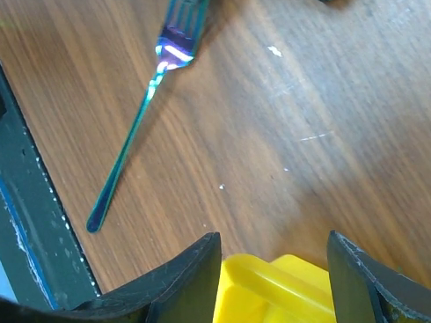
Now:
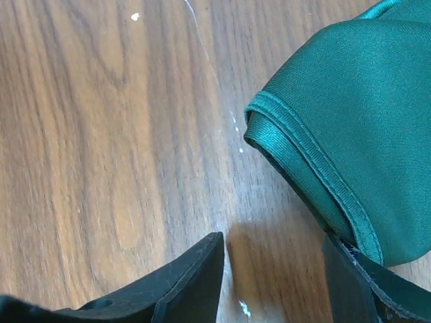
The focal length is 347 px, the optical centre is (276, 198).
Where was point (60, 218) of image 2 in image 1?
[135, 60]
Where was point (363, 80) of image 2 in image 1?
out of view
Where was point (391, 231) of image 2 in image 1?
out of view
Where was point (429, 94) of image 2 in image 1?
out of view
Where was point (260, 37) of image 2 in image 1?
out of view
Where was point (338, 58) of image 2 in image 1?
out of view
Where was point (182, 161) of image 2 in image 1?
out of view
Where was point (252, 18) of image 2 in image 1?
out of view
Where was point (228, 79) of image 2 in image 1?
out of view
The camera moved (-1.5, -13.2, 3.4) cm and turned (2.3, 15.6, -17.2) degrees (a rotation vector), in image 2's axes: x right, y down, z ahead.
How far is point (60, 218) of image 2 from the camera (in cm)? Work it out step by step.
In image 1: (135, 60)
Lens distortion: small
Corrected for the turn = (135, 60) rotated by (-2.3, -15.6, 17.2) degrees = (69, 2)
Parallax in y = 2 - 218 = -216 px
Pixels from centre = 2 - 198 = -196 px
Depth = (focal length × move down - pixels from centre × move ahead) / parallax = (347 × (-13.2) - (-196) × 3.4) / (-216) = (-4580.4 - (-666.4)) / (-216) = -3914 / (-216) = 18.1 cm
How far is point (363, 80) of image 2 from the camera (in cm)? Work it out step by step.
In image 1: out of view, so can't triangulate
Depth ≈ 11.6 cm
